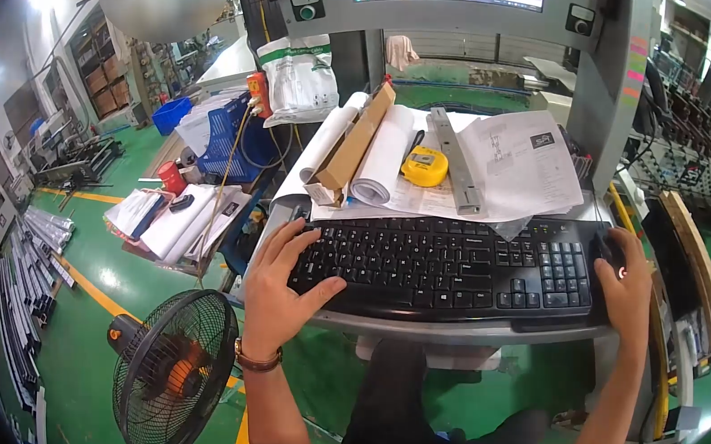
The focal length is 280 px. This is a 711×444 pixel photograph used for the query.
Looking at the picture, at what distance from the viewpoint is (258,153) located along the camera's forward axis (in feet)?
3.19

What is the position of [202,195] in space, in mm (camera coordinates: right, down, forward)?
(-555, -90, 887)

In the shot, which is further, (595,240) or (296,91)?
(296,91)

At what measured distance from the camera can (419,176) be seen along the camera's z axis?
0.40 metres

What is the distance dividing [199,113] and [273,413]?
0.95m

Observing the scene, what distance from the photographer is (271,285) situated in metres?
0.29

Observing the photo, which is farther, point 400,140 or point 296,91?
point 296,91

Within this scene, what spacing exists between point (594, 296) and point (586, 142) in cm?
37.8

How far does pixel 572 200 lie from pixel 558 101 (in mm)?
1277

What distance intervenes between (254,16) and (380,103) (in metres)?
0.55

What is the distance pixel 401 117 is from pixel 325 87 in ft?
1.14

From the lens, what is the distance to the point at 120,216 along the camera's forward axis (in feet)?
2.93

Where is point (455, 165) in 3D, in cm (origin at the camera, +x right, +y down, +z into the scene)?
(15.4, -8.8, 40.3)

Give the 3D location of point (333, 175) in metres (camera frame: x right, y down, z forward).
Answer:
(-0.027, -0.057, 0.334)

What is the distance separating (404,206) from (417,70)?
12.211 feet

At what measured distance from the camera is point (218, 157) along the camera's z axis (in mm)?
964

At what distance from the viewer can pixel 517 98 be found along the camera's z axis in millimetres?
3078

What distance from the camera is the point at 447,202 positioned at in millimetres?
377

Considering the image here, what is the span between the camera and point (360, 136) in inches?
15.76

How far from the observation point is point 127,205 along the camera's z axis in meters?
0.94
